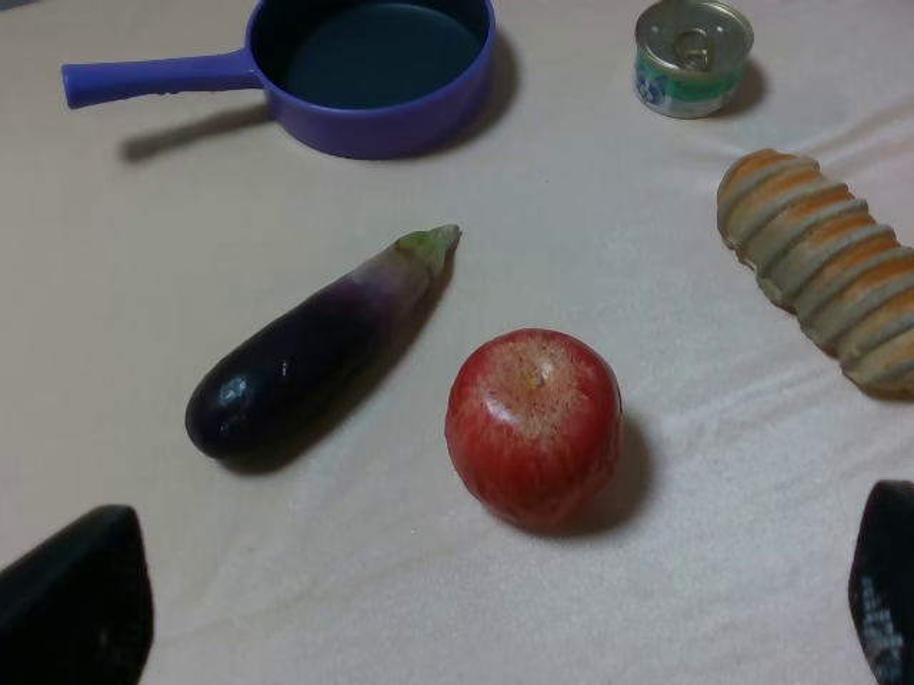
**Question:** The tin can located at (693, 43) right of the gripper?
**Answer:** yes

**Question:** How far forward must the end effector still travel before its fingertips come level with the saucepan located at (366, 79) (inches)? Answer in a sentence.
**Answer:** Along the gripper's pointing direction, the saucepan located at (366, 79) lies ahead of the fingertips by 16.5 inches.

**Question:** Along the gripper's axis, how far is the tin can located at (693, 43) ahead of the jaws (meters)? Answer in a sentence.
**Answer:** The axial distance from the jaws to the tin can located at (693, 43) is 0.403 meters.

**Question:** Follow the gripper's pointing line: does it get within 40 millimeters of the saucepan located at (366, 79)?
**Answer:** no

